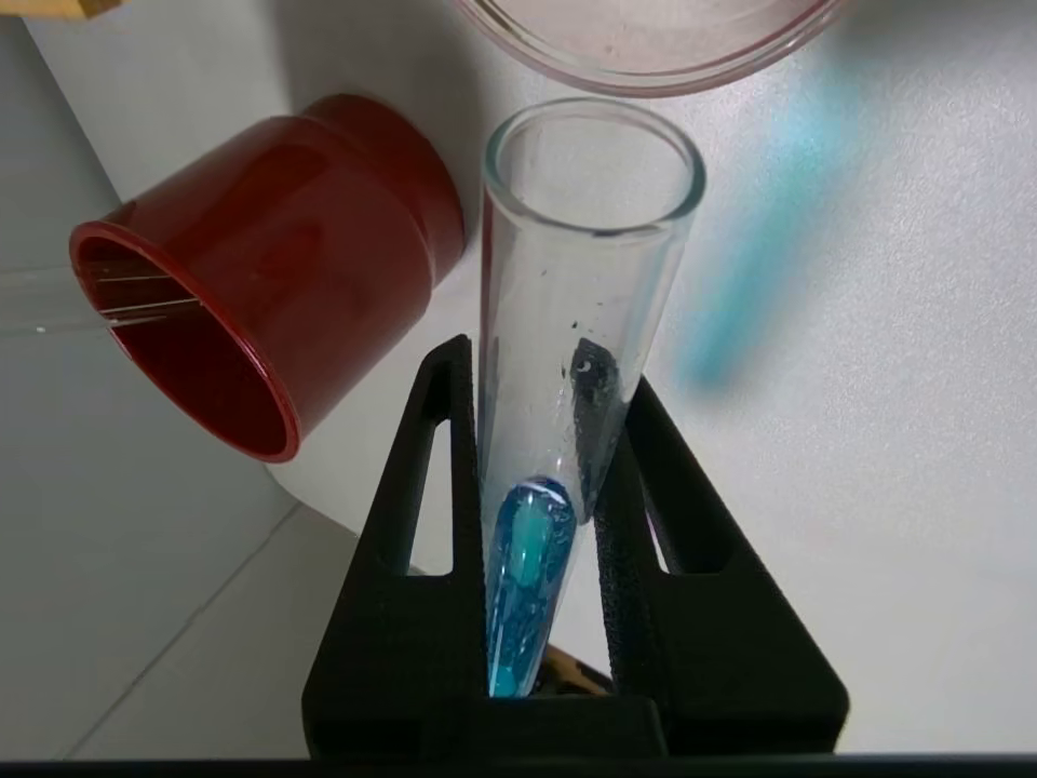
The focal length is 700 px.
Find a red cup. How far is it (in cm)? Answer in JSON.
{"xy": [301, 228], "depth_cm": 17.8}
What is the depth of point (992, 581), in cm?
20.0
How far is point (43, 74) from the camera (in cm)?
31.9
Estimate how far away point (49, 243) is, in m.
0.348
